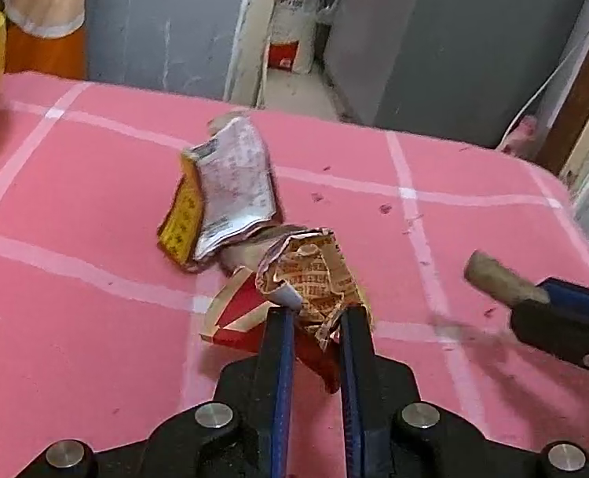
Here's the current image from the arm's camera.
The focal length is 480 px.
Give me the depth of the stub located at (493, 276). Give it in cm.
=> 17.3 centimetres
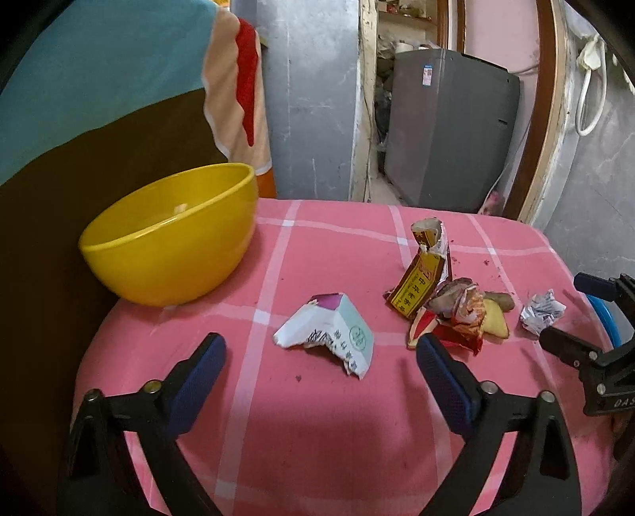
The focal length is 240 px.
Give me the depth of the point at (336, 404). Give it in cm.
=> 10.7 centimetres
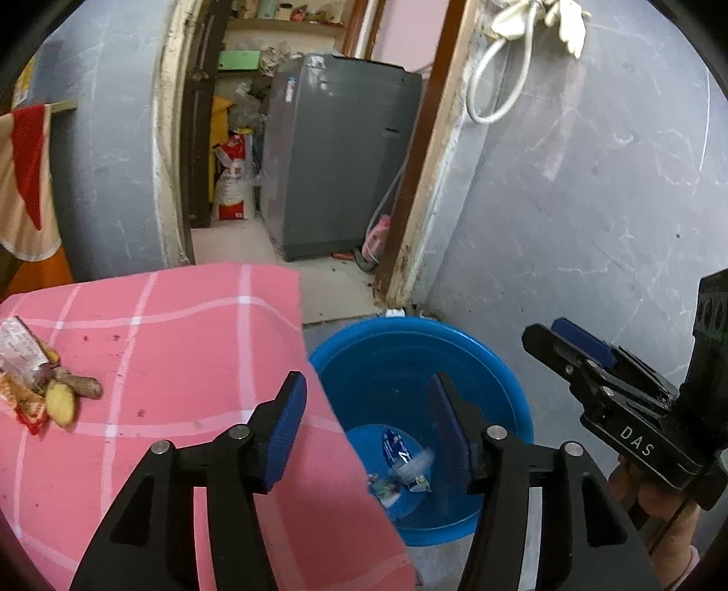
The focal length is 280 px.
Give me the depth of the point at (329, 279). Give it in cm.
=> 109.6 centimetres
